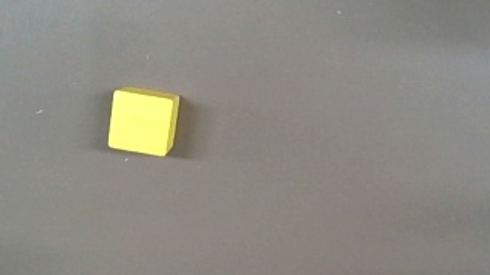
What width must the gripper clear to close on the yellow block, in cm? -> about 5.5 centimeters
